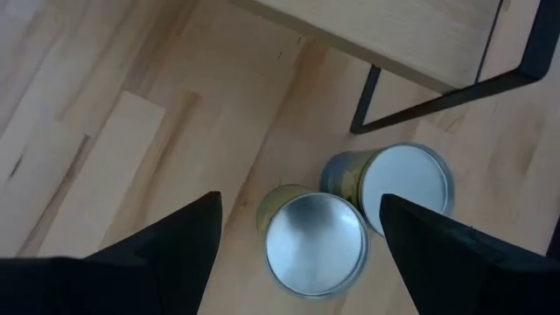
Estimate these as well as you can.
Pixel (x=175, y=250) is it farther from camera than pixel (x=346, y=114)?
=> No.
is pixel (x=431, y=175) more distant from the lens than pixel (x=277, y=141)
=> No.
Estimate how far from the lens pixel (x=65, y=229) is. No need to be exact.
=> 24 centimeters.
